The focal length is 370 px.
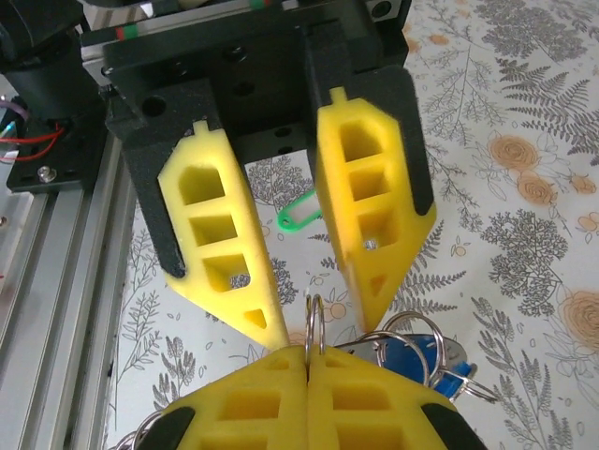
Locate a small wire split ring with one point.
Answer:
(311,319)

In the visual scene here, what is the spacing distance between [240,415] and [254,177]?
248 millimetres

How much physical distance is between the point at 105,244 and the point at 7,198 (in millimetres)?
102

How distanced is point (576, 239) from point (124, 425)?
0.33 m

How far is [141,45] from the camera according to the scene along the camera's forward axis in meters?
0.10

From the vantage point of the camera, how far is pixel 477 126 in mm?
331

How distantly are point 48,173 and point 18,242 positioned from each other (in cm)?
5.9

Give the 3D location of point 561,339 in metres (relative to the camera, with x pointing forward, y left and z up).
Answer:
(0.227, -0.162, -0.072)

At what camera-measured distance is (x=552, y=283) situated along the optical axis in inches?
9.72

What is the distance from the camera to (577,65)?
375mm

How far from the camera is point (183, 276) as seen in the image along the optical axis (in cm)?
9.4

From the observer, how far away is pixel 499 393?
0.21 m

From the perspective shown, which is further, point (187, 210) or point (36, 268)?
point (36, 268)

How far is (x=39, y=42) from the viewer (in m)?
0.26

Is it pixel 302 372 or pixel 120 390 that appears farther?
pixel 120 390

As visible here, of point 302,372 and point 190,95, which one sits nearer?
point 302,372

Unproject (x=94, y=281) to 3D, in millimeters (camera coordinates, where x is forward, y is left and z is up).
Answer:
(267, 153, -42)

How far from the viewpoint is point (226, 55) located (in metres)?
0.10
